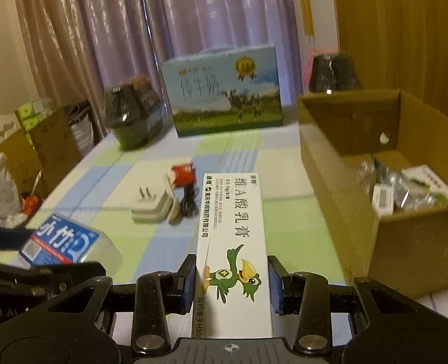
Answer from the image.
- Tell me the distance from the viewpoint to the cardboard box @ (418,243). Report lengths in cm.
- About 18.5 centimeters.
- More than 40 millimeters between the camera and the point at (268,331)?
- Yes.
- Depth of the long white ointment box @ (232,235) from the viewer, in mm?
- About 140 millimeters.
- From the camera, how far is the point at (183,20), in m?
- About 1.386 meters.
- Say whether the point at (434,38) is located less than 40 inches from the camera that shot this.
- Yes.
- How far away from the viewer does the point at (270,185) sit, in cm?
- About 47.2 centimeters.
